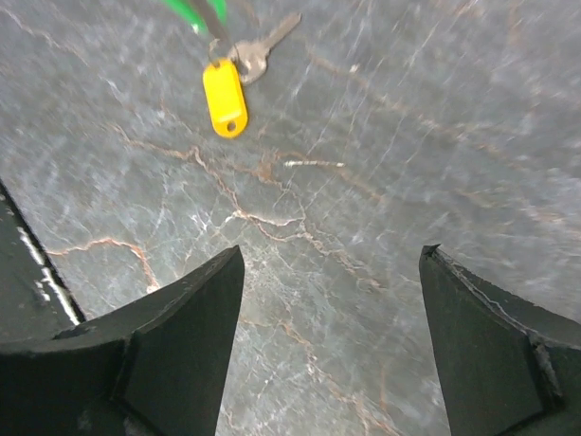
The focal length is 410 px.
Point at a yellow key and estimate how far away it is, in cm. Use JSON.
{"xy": [221, 76], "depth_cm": 24.1}
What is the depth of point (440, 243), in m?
0.208
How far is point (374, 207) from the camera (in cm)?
21.7
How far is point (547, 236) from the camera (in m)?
0.199
